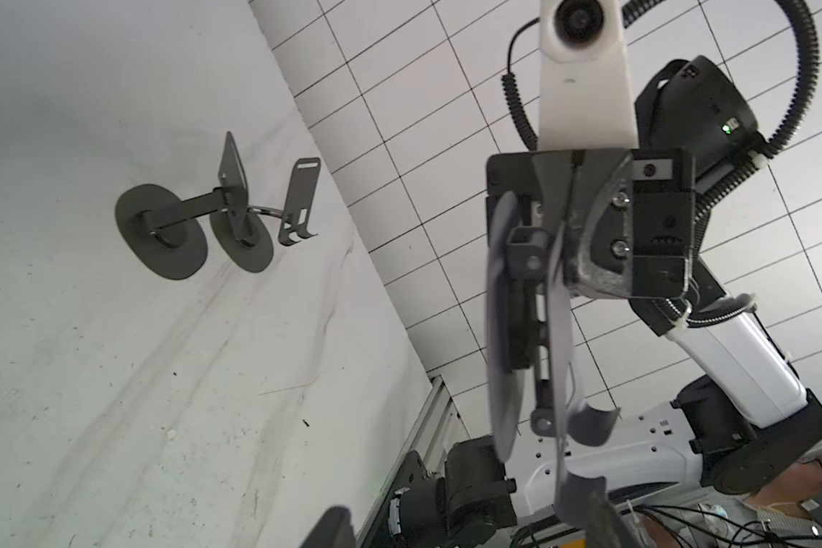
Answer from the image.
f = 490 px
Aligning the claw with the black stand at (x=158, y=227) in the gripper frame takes 0.244 meters to the left and 0.083 meters down.
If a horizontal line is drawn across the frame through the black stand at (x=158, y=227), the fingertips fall below it.
